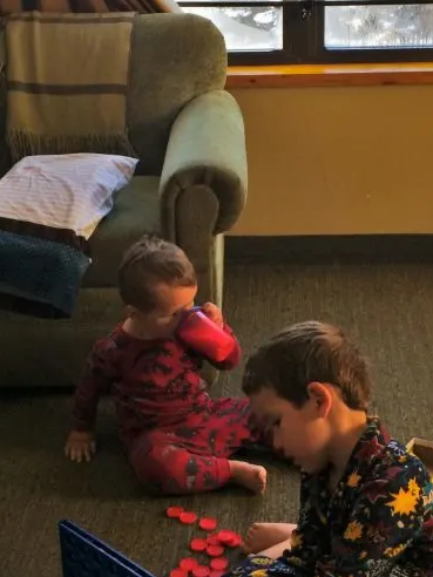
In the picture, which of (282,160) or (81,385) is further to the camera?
(282,160)

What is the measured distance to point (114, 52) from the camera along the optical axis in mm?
2923

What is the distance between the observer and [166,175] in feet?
7.97

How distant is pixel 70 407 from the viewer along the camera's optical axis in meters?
2.56

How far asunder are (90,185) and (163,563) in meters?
1.00

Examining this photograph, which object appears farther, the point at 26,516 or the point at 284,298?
the point at 284,298

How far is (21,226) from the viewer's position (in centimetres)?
245

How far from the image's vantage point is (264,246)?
3.44m

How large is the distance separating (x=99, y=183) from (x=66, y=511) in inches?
33.8

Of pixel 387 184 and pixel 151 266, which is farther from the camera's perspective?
pixel 387 184

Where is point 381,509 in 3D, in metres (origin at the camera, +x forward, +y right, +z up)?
(1.45, 0.23, -0.31)

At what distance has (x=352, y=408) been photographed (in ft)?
4.81

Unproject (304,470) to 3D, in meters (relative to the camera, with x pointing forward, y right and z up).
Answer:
(1.53, 0.13, -0.27)

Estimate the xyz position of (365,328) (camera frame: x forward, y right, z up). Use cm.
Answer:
(292, 42, -11)

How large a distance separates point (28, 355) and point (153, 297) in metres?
0.54

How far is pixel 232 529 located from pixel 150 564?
190 mm

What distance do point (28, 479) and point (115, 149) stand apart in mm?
1046

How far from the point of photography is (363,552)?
146cm

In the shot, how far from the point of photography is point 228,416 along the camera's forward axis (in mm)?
2322

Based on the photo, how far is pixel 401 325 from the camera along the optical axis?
2.93 m

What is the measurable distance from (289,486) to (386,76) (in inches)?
59.7
